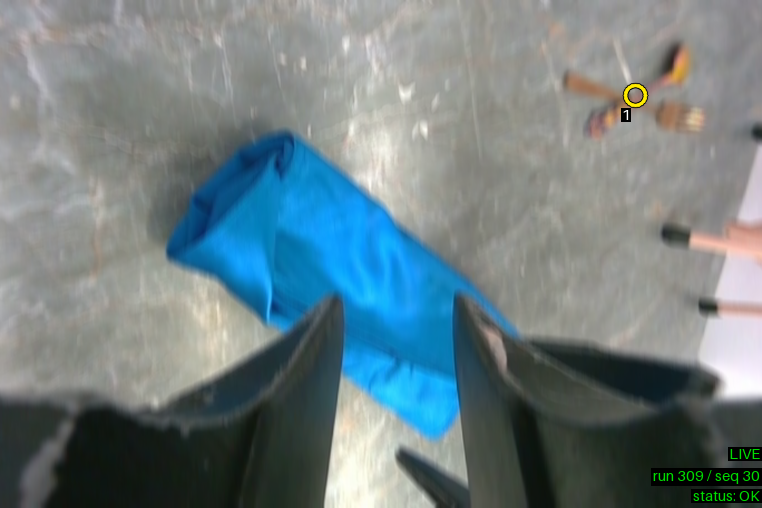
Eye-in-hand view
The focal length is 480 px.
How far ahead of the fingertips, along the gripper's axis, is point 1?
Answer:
11.0 in
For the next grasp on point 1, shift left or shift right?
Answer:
Right
